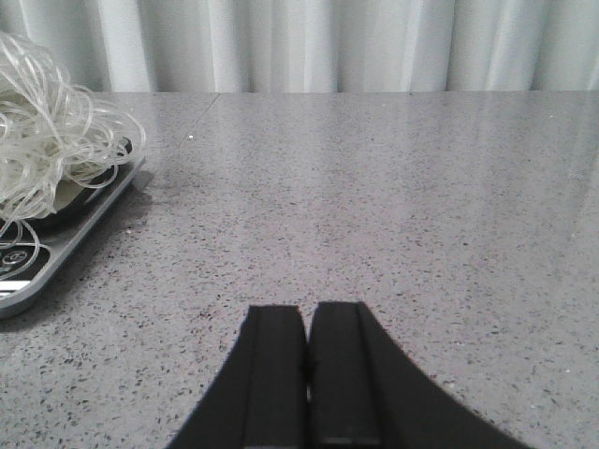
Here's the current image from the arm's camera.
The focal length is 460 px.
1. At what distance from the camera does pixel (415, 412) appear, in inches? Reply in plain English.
The estimated depth of pixel (415, 412) from the camera is 2.7 in.
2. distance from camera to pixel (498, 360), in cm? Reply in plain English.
Along the camera's viewing axis, pixel (498, 360) is 21.3 cm out.
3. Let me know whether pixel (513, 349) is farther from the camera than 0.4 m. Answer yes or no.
No
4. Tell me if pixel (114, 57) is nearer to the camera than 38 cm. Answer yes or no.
No
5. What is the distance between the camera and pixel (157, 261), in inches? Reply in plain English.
From where the picture was taken, pixel (157, 261) is about 11.3 in away.
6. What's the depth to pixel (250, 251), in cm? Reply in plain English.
Pixel (250, 251) is at a depth of 29.6 cm.
